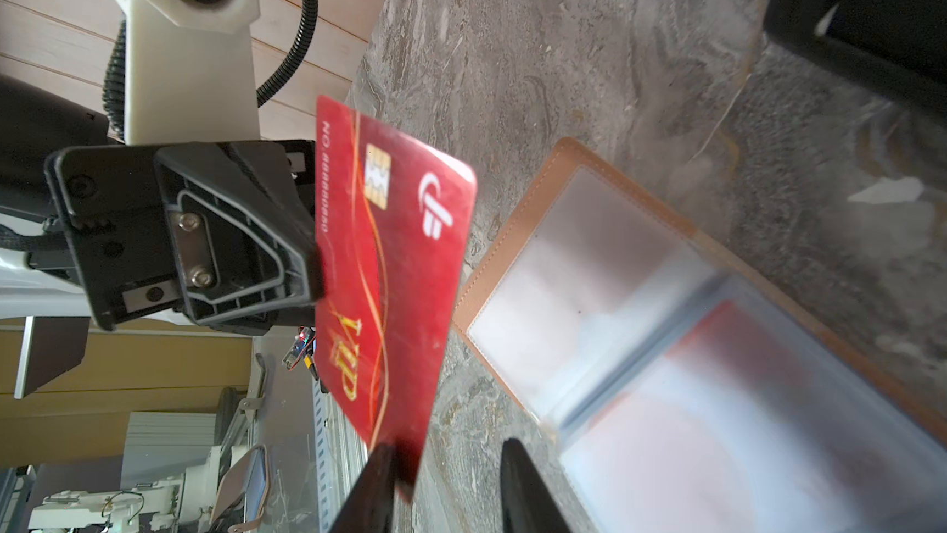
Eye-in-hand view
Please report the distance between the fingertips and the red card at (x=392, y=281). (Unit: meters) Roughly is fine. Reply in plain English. Approximately 0.05 metres.
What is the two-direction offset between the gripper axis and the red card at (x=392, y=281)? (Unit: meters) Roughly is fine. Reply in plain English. The gripper should go 0.01 metres to the left and 0.05 metres up.
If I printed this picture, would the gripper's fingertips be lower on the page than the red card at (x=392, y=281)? Yes.
